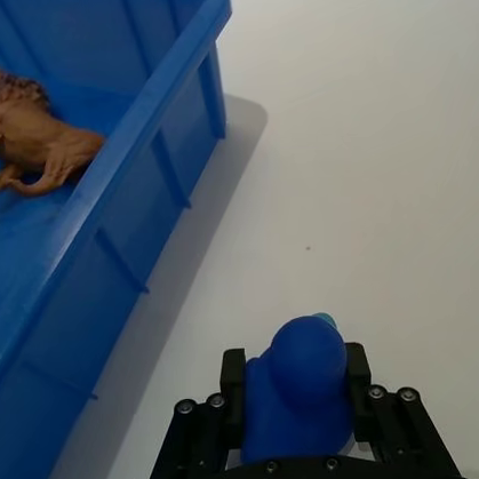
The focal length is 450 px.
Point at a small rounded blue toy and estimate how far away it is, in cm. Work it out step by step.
Location: (297, 391)
Endpoints: (245, 391), (346, 383)
Apparent size = √((346 - 245)² + (391 - 383)²) = 101 px
Actual size ≈ 3.5 cm
Distance from the camera = focal length · actual size / apparent size = 450 · 3.5 / 101 = 15.6 cm
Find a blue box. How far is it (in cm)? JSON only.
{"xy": [162, 102], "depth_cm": 16.1}
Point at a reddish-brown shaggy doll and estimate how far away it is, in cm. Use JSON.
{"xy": [17, 134], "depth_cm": 20.8}
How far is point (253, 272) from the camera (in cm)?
20.3
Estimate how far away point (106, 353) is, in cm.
18.1
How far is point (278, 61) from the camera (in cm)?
27.7
